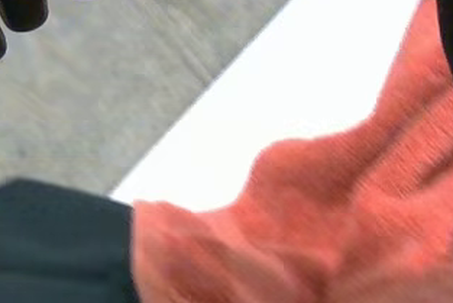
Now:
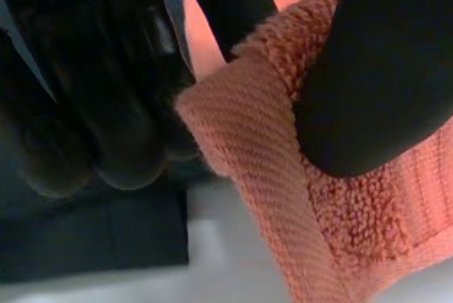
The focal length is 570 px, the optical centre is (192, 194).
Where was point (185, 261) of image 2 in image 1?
out of view
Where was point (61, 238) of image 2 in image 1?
out of view
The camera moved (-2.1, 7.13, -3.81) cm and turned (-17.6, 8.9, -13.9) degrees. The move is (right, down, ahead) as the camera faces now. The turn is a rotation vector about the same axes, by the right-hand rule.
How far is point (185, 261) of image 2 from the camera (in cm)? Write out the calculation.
In image 1: out of view, so can't triangulate
Depth by eye ≈ 25.9 cm
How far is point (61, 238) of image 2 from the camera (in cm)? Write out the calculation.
In image 1: out of view, so can't triangulate
Depth by eye ≈ 26.5 cm
